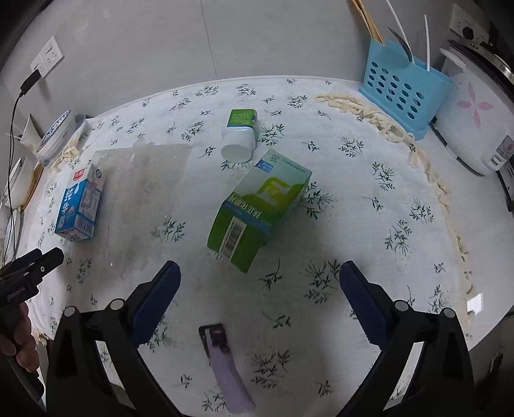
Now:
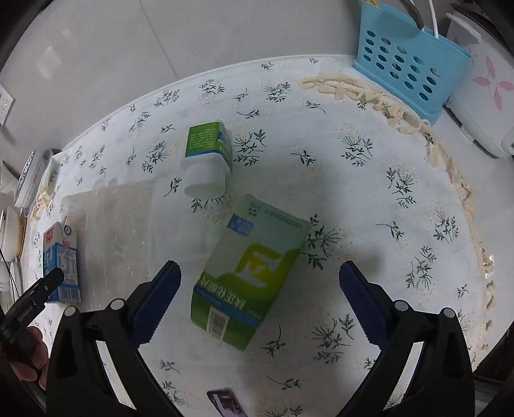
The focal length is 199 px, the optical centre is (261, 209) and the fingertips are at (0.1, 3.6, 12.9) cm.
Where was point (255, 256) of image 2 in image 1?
[272, 184]
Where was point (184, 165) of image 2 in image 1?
[225, 132]
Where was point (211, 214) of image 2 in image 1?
[236, 172]
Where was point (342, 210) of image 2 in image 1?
[335, 183]
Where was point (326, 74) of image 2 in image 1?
[336, 93]
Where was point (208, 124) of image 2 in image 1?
[245, 110]
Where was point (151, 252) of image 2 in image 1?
[179, 196]
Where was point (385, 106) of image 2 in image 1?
[378, 120]
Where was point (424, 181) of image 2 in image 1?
[404, 176]
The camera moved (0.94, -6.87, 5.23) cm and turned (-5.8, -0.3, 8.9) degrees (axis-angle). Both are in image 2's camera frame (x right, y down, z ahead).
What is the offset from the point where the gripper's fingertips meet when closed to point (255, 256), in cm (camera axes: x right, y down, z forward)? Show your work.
In image 1: (272, 184)
Lens distortion: small
With the camera's turn undone = (272, 184) rotated by (5.8, 0.3, -8.9) degrees = (268, 162)
Shift in y = 162 − 256 = -94 px
Pixels from centre = 162 − 209 = -47 px
Depth = (focal length × move down − pixels from centre × move ahead) / shift = (199 × (-6.87) − (-47) × 5.23) / (-94) = (-1367.13 − (-245.81)) / (-94) = -1121.32 / (-94) = 11.9 cm
Right of the camera = (x − centre x) × depth / focal length = (255 − 261) × 11.9 / 199 = -0.4 cm
Down from the camera = (y − centre y) × depth / focal length = (256 − 209) × 11.9 / 199 = 2.8 cm
Offset = (right, down, depth) − fingertips = (-0.4, 2.8, 11.9) − (0.1, 3.6, 12.9) = (-0.5, -0.8, -1.0) cm
Would closing now pinch that exact spot? yes
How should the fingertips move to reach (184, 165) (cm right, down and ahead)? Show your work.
In image 1: (225, 132)
Lens distortion: too large to triangulate
Depth ≈ 16.1 cm
Right of the camera ≈ -6.7 cm
Down from the camera ≈ -3.8 cm
Offset = (right, down, depth) − fingertips = (-6.7, -3.8, 16.1) − (0.1, 3.6, 12.9) = (-6.8, -7.4, 3.2) cm
Would closing now pinch that exact spot? no
